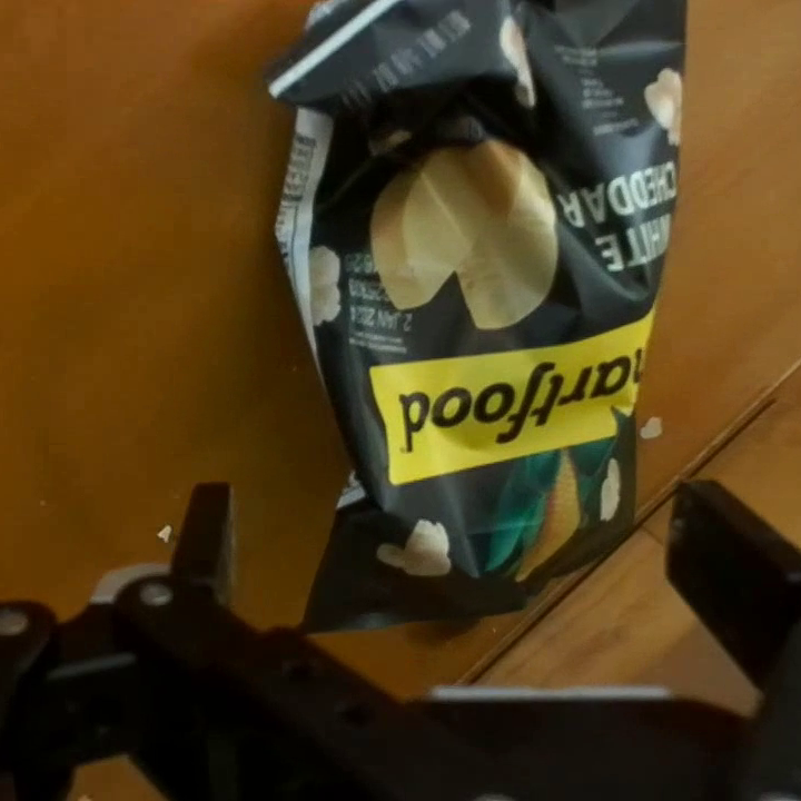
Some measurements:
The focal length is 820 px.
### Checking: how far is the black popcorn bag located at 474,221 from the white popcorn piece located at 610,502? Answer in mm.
94 millimeters

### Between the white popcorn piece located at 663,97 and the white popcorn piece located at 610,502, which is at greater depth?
the white popcorn piece located at 610,502

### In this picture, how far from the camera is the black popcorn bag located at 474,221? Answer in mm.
187 millimeters

